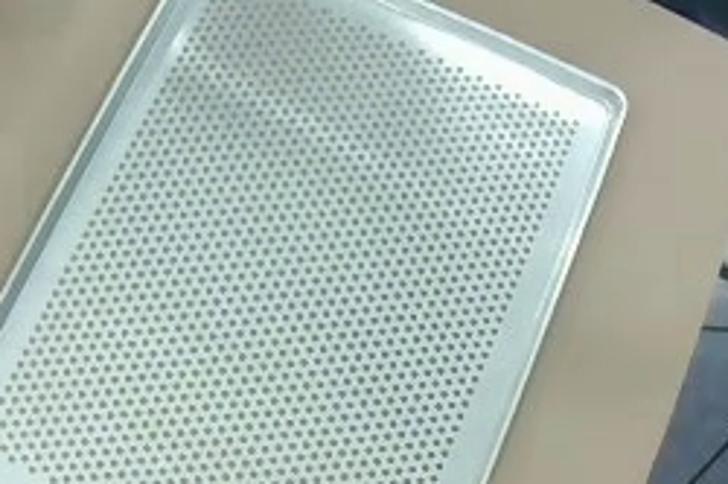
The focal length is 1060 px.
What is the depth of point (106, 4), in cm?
67.9
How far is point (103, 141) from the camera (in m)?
0.65
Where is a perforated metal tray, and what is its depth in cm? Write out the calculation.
Pixel: (248, 365)
Opposite edges: (56, 190), (515, 397)
Size in pixels = √((515 − 56)² + (397 − 190)²) = 504 px
Real size ≈ 30.8 cm
Depth = focal length × real size ÷ size in pixels = 1060 × 30.8 ÷ 504 = 64.8 cm
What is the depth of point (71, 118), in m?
0.66
